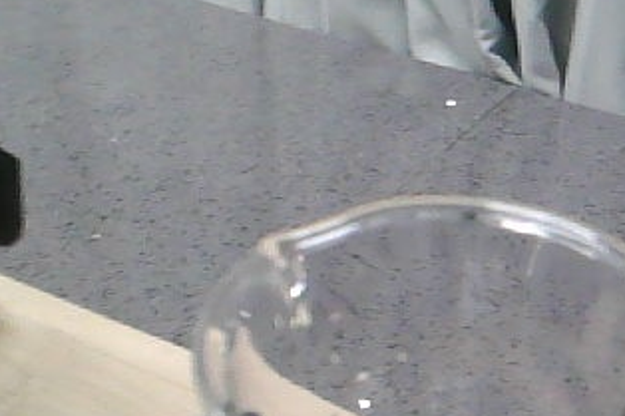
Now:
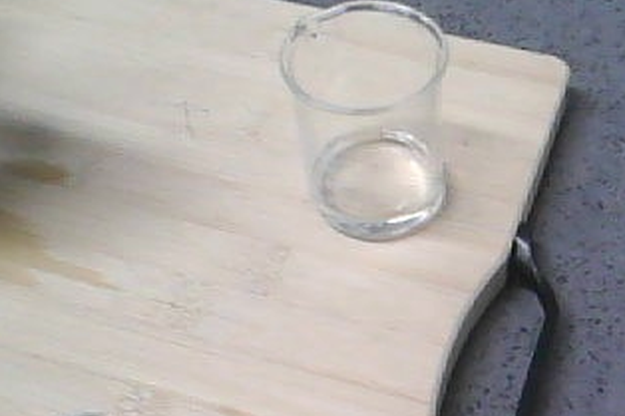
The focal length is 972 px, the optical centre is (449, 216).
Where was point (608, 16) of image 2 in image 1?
out of view
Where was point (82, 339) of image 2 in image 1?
out of view
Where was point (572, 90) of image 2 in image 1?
out of view
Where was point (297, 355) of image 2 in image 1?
out of view
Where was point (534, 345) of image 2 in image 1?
out of view
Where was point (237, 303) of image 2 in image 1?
out of view
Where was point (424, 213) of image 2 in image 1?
out of view
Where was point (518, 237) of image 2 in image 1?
out of view
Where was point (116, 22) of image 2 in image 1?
out of view
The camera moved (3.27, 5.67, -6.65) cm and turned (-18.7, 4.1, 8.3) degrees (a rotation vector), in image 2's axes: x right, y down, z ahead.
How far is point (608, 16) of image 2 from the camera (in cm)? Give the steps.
Same point in image 1: out of view, so can't triangulate
Depth by eye ~ 41.8 cm
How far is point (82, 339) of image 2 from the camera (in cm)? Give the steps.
Same point in image 1: out of view, so can't triangulate
Depth by eye ~ 28.8 cm
